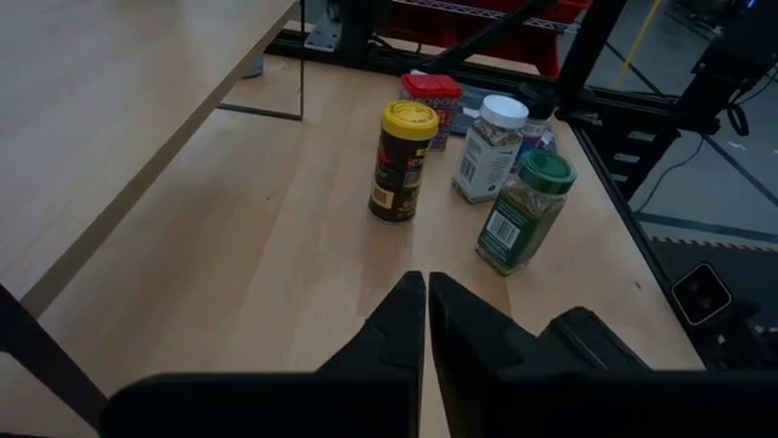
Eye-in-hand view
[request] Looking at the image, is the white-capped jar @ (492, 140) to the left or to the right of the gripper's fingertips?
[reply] Right.
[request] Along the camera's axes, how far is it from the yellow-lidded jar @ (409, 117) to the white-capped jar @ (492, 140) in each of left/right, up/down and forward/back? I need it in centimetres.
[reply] Right 8.4 cm, then down 0.8 cm, then forward 5.5 cm.
